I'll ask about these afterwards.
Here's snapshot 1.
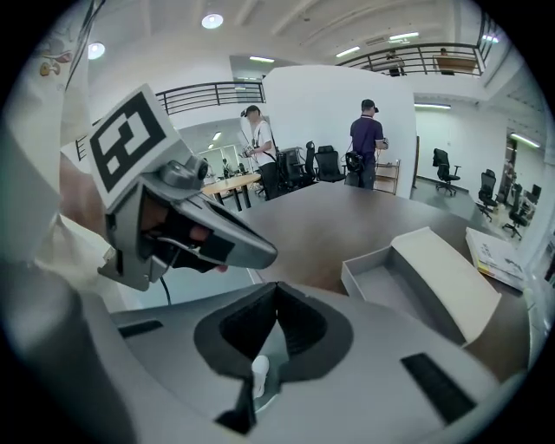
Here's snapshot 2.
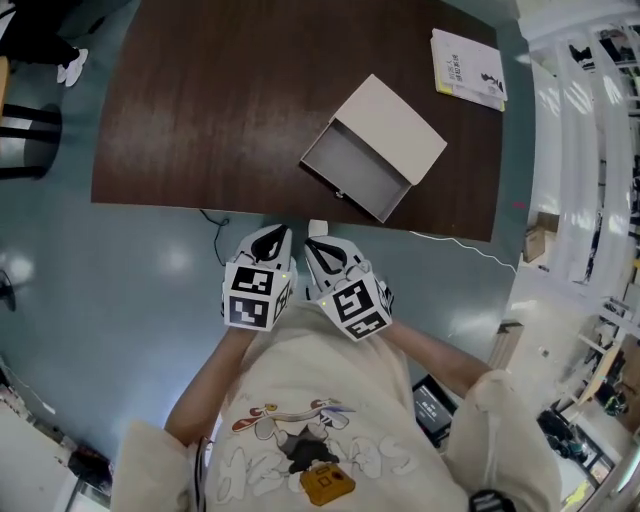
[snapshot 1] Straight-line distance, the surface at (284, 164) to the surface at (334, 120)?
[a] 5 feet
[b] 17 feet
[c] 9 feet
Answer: [a]
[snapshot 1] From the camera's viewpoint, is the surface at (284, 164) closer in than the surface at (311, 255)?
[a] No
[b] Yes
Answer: [a]
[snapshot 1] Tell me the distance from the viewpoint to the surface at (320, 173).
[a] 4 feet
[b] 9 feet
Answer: [b]
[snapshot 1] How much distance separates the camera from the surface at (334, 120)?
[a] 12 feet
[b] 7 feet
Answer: [b]
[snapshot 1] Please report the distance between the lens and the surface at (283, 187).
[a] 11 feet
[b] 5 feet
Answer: [a]
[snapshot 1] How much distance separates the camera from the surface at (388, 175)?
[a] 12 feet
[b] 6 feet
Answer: [b]
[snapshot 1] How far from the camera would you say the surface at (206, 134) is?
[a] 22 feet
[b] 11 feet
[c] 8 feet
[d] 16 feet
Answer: [b]
